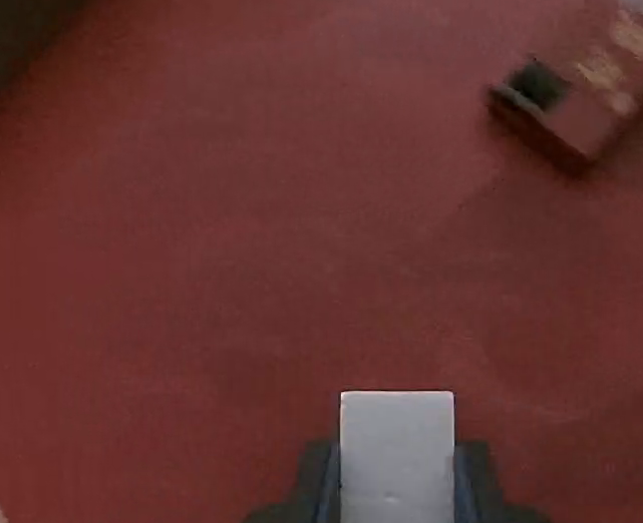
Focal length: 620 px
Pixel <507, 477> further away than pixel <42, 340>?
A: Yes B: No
B
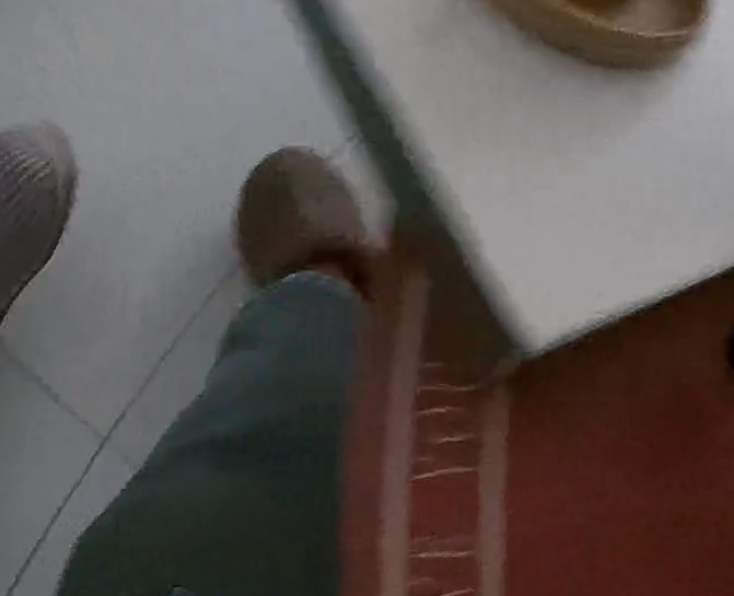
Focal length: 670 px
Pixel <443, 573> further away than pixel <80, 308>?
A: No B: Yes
A
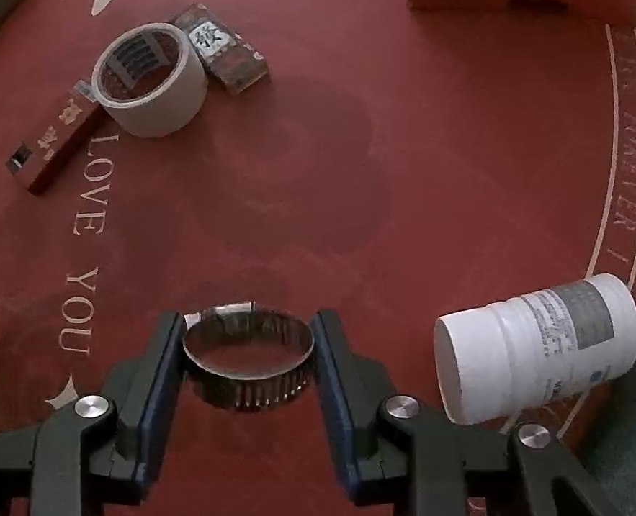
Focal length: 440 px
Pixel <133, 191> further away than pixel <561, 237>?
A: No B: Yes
B
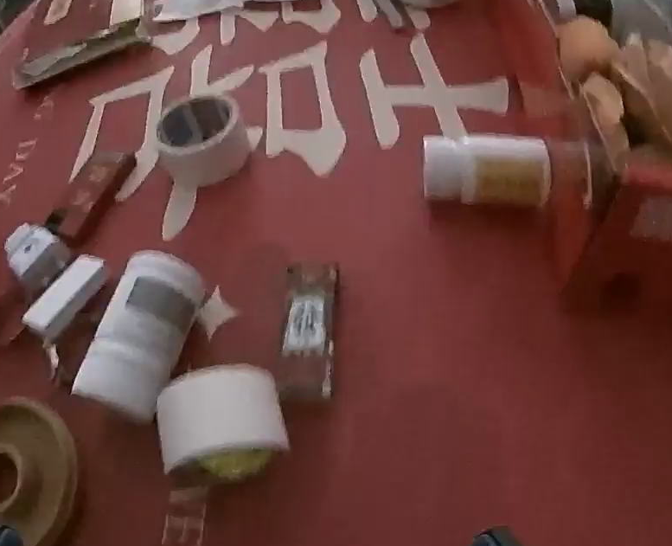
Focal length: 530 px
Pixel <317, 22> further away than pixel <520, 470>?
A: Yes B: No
A
